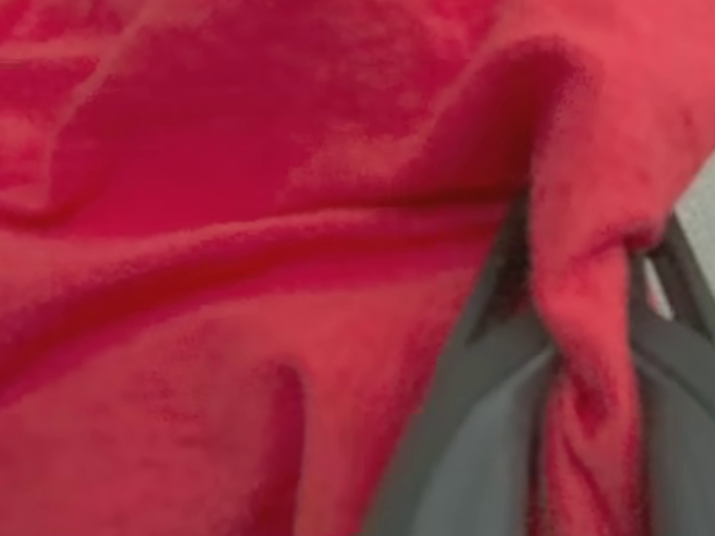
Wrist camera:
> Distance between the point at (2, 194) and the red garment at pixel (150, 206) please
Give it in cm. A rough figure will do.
2 centimeters
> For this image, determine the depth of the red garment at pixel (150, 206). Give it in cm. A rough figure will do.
13 centimeters
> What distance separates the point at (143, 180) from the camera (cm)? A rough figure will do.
13 centimeters
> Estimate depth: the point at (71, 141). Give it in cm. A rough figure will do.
13 centimeters
